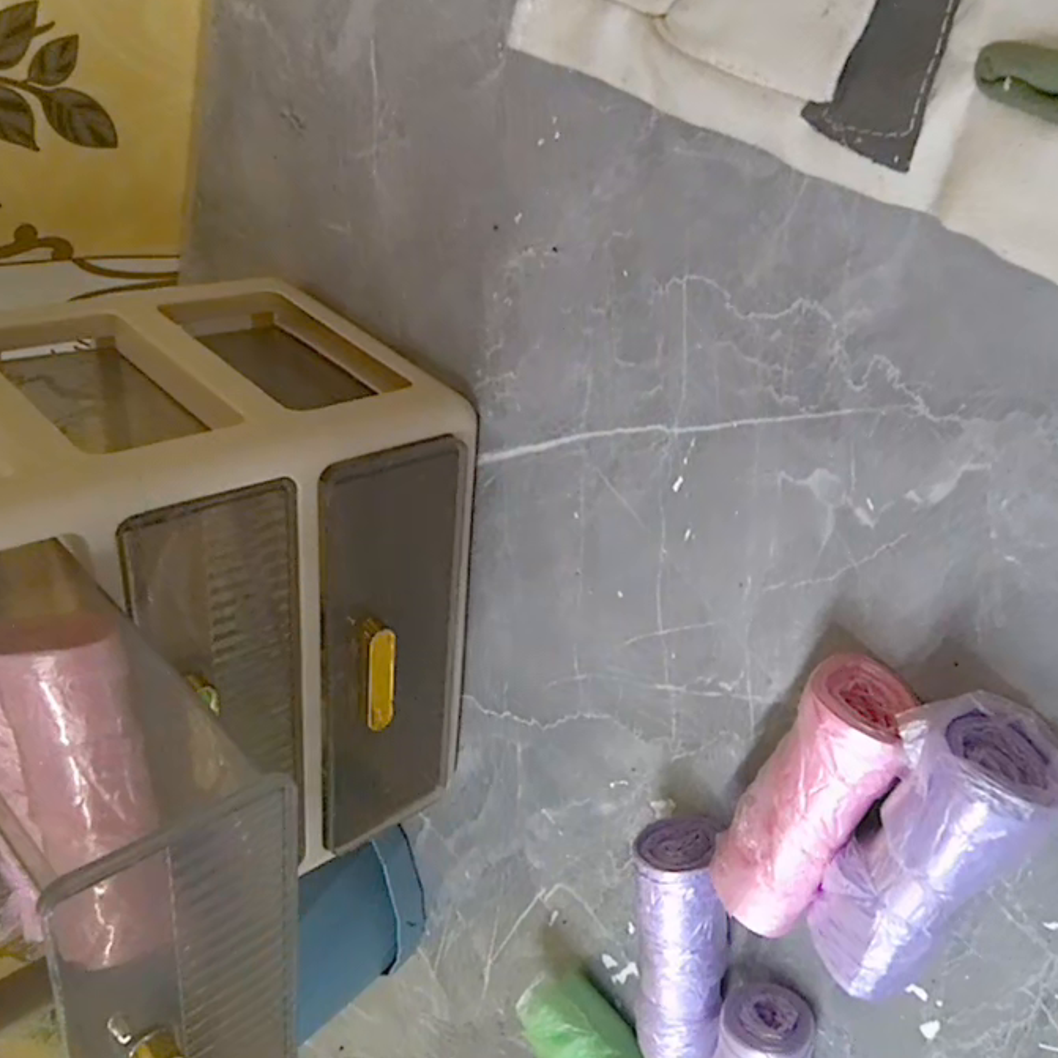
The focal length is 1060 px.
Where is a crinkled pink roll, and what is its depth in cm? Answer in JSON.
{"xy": [833, 768], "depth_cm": 32.4}
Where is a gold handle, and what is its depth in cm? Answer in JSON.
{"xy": [369, 631], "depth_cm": 44.6}
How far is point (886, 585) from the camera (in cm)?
33.3
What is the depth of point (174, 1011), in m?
0.29
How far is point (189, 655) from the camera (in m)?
0.39
